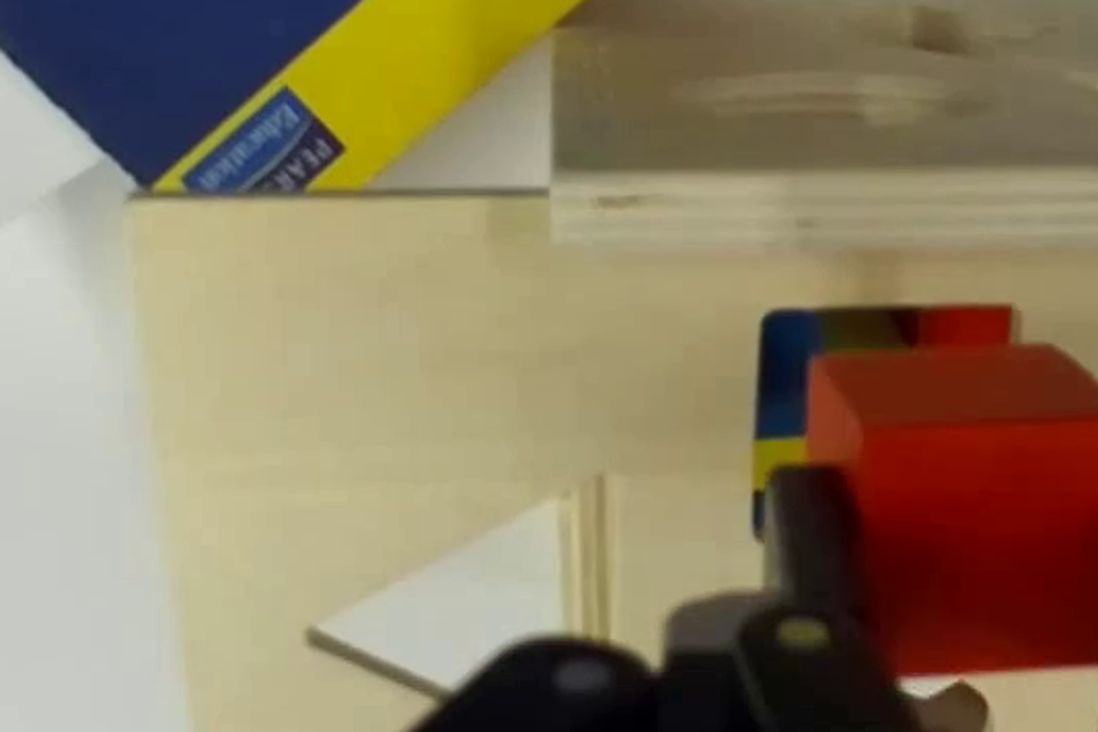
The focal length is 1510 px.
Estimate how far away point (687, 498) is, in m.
0.206
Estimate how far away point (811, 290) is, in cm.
19.5
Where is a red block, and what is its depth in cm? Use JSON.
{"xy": [979, 436], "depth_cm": 15.4}
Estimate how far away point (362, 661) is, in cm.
21.5
